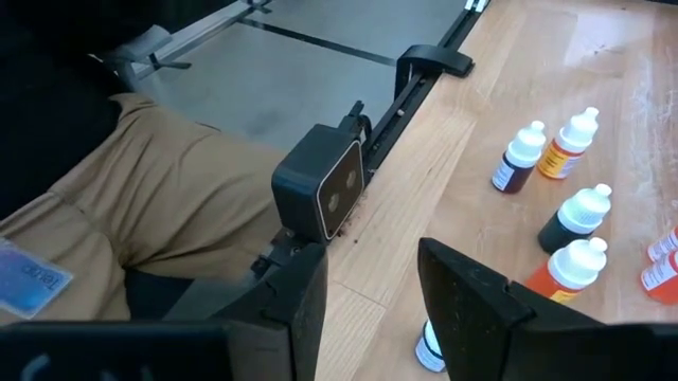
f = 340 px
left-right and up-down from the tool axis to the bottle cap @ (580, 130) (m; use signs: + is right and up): 0.124, 0.021
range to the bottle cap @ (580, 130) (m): 0.192
